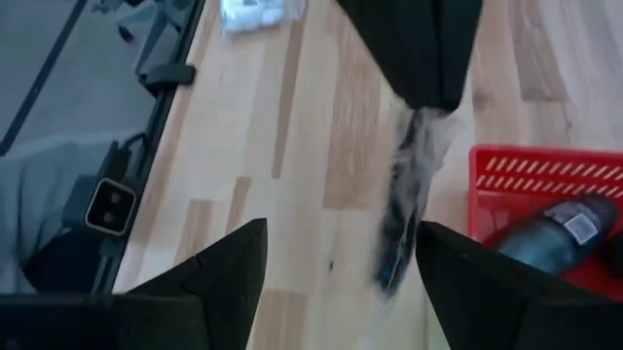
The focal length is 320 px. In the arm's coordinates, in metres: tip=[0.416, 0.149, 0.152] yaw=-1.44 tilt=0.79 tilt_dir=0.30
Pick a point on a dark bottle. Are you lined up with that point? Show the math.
Dark bottle: at (557, 237)
Going straight down, the gripper lands at: (357, 280)
Offset right in the image: about 0.135 m
Offset up in the image: about 0.021 m
Image right, in the arm's axes = (cos(yaw), sin(yaw)) = (cos(-1.44), sin(-1.44)) = (0.130, -0.991)
Image up, in the arm's axes = (-sin(yaw), cos(yaw)) = (0.991, 0.130)
Move = offset right * image right + offset up * image up = 0.135 * (0.130, -0.991) + 0.021 * (0.991, 0.130) = (0.038, -0.131) m
New position = tip + move = (0.416, 0.149) + (0.038, -0.131) = (0.454, 0.018) m
Distance to move = sqrt(0.038^2 + (-0.131)^2) = 0.136 m
Lined up (within 0.02 m)? 0.136 >= 0.02, so no
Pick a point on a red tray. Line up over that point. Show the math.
Red tray: at (524, 178)
Going straight down, the gripper lands at: (357, 280)
Offset right in the image: about 0.132 m
Offset up in the image: about 0.070 m
Image right, in the arm's axes = (cos(yaw), sin(yaw)) = (cos(-1.44), sin(-1.44)) = (0.130, -0.991)
Image up, in the arm's axes = (-sin(yaw), cos(yaw)) = (0.991, 0.130)
Move = offset right * image right + offset up * image up = 0.132 * (0.130, -0.991) + 0.070 * (0.991, 0.130) = (0.087, -0.122) m
New position = tip + move = (0.416, 0.149) + (0.087, -0.122) = (0.503, 0.027) m
Distance to move = sqrt(0.087^2 + (-0.122)^2) = 0.150 m
Lined up to begin with (within 0.02 m)? 0.150 >= 0.02, so no
